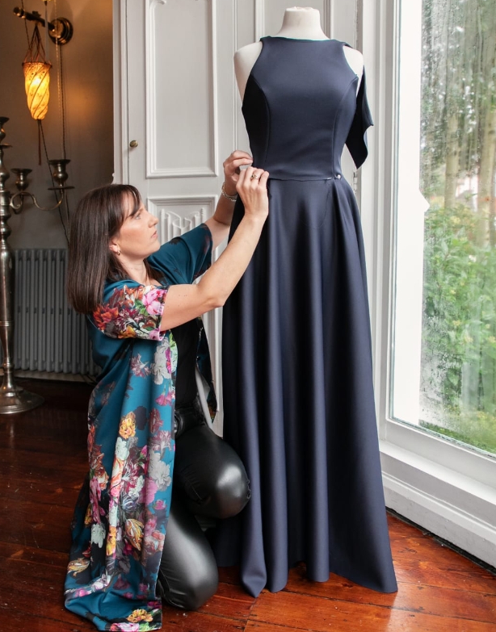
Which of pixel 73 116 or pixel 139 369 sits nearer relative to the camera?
pixel 139 369

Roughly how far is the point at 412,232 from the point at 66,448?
1.84 m

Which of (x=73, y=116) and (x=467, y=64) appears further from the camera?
(x=73, y=116)

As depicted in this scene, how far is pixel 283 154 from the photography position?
5.00 feet

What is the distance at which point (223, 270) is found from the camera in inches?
56.0

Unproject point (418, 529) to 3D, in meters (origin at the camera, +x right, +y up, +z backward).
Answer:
(0.57, -0.71, -1.94)

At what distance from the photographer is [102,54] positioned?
3655 millimetres

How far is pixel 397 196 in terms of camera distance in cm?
213

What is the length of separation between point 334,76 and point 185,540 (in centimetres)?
123

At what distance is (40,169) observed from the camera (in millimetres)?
3954

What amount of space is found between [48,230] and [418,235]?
9.01 feet

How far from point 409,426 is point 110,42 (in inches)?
116

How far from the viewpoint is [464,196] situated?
1884 millimetres

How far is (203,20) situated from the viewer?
2.46 metres

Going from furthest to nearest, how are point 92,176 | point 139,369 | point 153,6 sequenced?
point 92,176, point 153,6, point 139,369

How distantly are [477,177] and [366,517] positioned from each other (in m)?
1.09

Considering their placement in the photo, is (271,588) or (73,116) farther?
(73,116)

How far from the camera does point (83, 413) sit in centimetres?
337

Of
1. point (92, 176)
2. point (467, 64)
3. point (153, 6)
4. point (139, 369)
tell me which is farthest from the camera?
point (92, 176)

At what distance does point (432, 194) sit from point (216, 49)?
1113mm

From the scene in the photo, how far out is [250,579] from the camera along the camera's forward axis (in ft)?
5.03

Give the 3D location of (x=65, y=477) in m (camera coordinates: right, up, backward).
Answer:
(-0.75, -0.66, -2.41)

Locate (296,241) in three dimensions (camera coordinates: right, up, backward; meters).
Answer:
(0.13, 0.19, -1.54)
